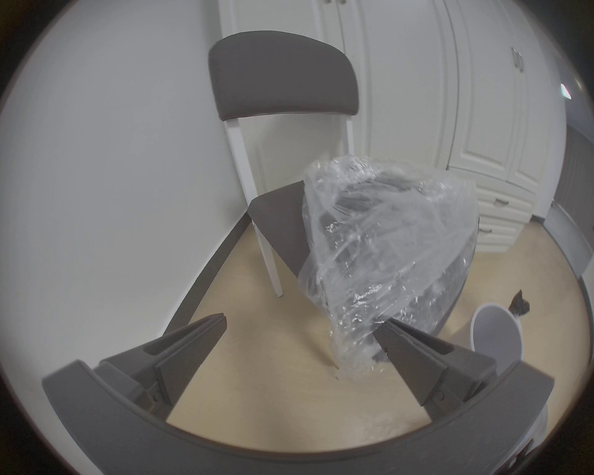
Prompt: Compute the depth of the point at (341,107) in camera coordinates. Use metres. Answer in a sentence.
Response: The distance between the lens and the point at (341,107) is 0.35 metres.

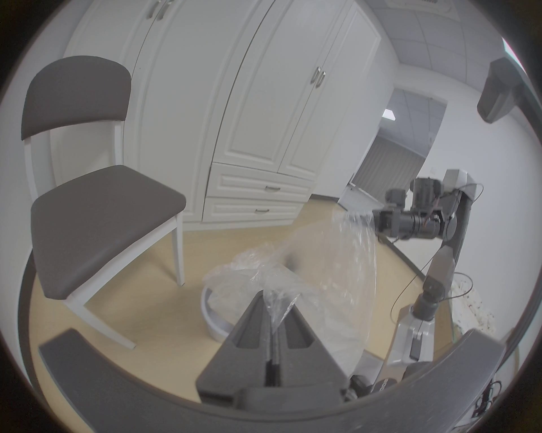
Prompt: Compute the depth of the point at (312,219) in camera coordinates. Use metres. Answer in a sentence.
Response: The distance between the lens and the point at (312,219) is 1.62 metres.

